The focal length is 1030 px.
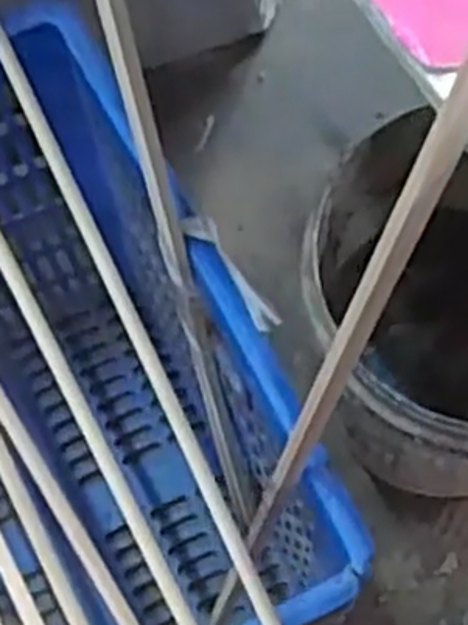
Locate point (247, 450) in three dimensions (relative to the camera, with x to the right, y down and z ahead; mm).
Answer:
(10, 98, 728)

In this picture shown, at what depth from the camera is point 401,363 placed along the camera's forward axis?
1029 mm

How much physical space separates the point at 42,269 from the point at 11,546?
433 mm

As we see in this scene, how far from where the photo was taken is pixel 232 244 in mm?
1148

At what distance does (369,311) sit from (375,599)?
1.843 ft

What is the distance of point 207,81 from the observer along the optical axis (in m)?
1.20

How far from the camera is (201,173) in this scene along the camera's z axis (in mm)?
1146

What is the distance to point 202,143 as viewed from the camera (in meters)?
1.15

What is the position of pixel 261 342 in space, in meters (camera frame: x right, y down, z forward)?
(0.018, 0.020, 0.656)

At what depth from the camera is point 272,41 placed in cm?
118.6

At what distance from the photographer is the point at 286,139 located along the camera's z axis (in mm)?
1132

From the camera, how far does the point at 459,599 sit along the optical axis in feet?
3.12

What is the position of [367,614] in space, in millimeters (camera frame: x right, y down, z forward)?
(128, 290, 954)

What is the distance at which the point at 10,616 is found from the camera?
58.6 cm
